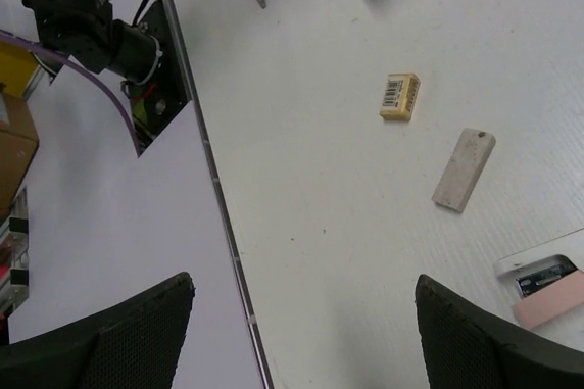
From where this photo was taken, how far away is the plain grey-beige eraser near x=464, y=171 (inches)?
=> 10.5in or so.
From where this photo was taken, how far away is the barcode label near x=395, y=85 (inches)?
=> 11.9in or so.
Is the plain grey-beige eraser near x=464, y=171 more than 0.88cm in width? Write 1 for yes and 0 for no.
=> 1
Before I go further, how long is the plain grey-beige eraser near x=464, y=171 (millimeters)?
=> Around 55mm, longest side.
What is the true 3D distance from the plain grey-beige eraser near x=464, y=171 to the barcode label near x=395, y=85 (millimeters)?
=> About 89mm, straight-line.
